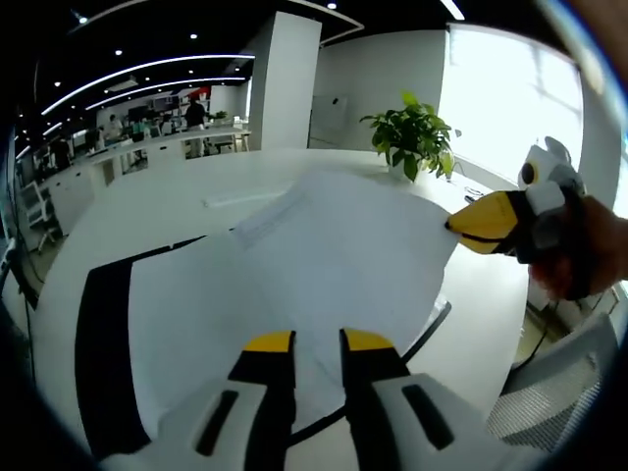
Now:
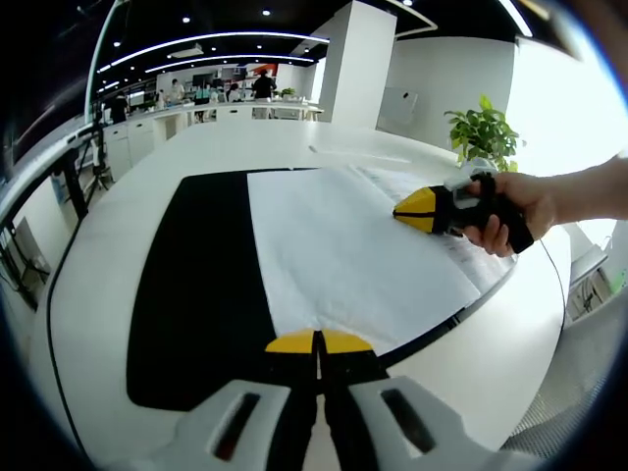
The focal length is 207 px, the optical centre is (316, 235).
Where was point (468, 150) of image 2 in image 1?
[392, 155]
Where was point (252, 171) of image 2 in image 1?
[137, 257]
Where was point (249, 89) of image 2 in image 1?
[184, 117]
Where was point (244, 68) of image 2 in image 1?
[177, 96]
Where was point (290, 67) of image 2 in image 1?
[223, 87]
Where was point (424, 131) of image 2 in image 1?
[355, 135]
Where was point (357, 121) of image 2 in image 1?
[288, 136]
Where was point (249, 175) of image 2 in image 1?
[134, 264]
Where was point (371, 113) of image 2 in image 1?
[300, 126]
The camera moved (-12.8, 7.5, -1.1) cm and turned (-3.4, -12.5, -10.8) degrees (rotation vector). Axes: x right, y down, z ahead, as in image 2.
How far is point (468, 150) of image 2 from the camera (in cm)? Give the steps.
Match in image 1: (392, 155)
Lens distortion: too large to triangulate
Estimated depth: about 61.8 cm
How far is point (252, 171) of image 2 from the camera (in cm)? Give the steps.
Match in image 1: (137, 257)
Lens distortion: too large to triangulate
Estimated depth: about 31.9 cm
